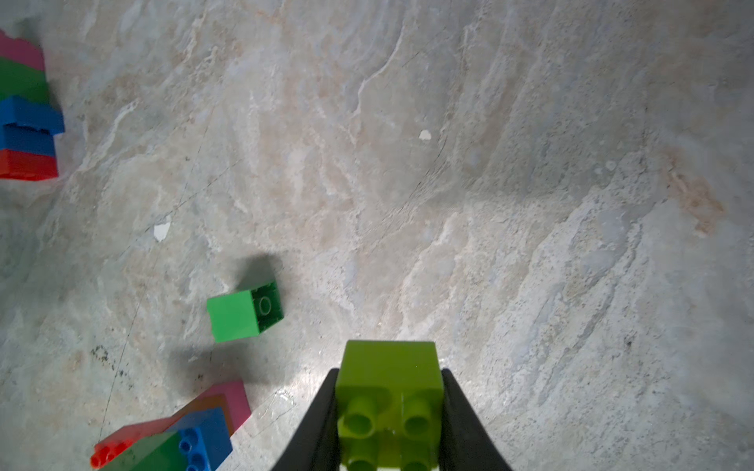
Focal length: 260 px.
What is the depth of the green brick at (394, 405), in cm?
7.5
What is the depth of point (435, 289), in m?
0.201
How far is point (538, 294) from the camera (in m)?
0.188
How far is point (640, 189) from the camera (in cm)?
17.4
